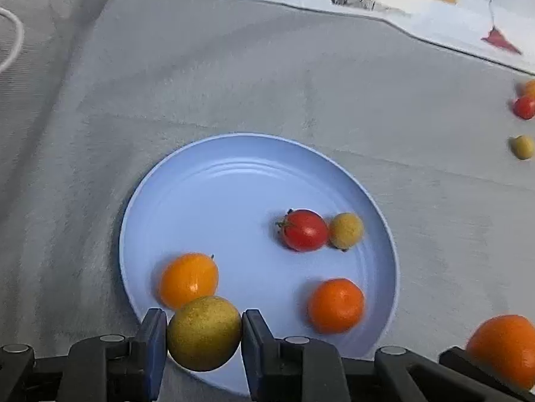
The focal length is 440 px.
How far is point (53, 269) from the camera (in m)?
0.278
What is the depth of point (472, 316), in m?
0.300
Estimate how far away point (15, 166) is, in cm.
25.9
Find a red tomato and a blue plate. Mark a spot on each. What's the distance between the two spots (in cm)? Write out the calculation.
Red tomato: pixel (302, 230), depth ~ 29.5 cm
Blue plate: pixel (217, 198), depth ~ 31.8 cm
Difference in the image plane ~ 6.2 cm
Depth difference = 31.8 - 29.5 = 2.3 cm
Straight-line distance = sqrt(difference in the image plane**2 + depth difference**2) = sqrt(6.2**2 + 2.3**2) = 6.6 cm
